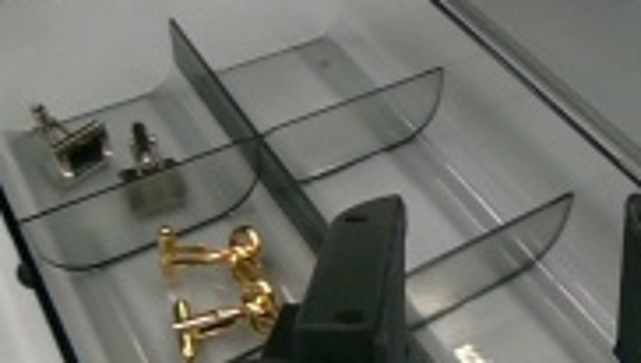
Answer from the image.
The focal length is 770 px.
A string stretched from point (484, 333) to point (216, 199) would measure 8 centimetres.
A string stretched from point (600, 135) to point (269, 248) would measure 11 centimetres.
A string stretched from point (294, 51) to point (431, 315) would measure 12 centimetres.
Ranking point (484, 333) and point (600, 135) by depth, the farther comes out as point (600, 135).
Point (216, 199) lies at roughly 21 centimetres from the camera.
The distance from the camera to point (294, 51) is 27 centimetres.
The image puts point (431, 315) at a depth of 19 centimetres.
